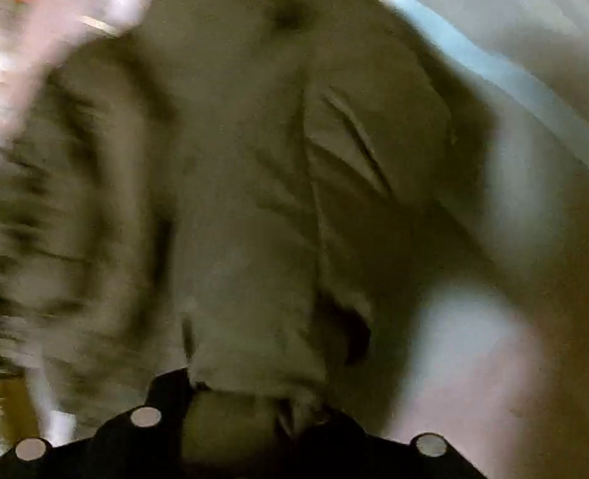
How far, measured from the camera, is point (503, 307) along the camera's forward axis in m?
0.143

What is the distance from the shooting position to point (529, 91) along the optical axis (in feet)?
0.445

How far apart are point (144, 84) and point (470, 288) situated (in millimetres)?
214

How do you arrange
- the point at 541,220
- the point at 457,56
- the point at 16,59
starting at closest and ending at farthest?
the point at 541,220 < the point at 457,56 < the point at 16,59

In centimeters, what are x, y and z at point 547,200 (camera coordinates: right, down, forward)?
(10.5, -1.6, 13.2)

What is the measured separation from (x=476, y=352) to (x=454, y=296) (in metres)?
0.027

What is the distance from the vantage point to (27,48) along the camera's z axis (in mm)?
899

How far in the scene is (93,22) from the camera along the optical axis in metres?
0.595

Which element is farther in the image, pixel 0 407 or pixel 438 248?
pixel 0 407

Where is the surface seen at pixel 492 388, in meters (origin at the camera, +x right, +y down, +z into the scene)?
(0.088, 0.062, 0.140)

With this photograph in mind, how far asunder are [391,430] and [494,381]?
5.9 cm

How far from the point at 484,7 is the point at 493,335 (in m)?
0.151

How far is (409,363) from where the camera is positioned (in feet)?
0.555

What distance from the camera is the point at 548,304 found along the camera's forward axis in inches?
5.08

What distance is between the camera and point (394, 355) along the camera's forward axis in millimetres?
175

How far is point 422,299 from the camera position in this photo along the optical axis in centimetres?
16.8

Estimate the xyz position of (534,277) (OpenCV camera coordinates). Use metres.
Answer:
(0.100, 0.015, 0.134)

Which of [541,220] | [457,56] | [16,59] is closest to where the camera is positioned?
[541,220]

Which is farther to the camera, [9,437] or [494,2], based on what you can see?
[9,437]

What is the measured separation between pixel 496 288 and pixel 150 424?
139mm

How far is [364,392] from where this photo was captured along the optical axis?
0.183 meters

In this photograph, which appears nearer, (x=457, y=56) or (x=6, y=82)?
(x=457, y=56)
